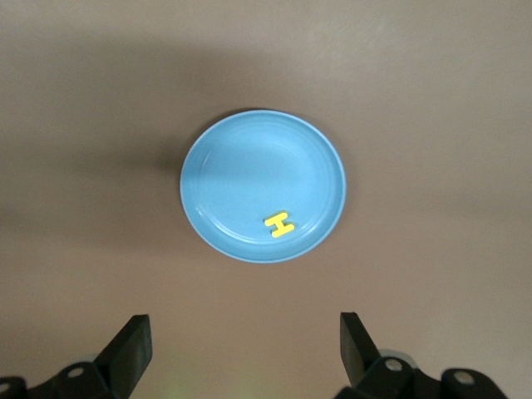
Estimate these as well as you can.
- tool-frame up/down offset to the blue plate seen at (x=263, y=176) (cm; count down as positive): -6.2
- the blue plate forward separation from fingertips along the gripper's pointing direction (cm): 24.2
- the blue plate sideways distance from gripper (cm; positive means right): 0.7
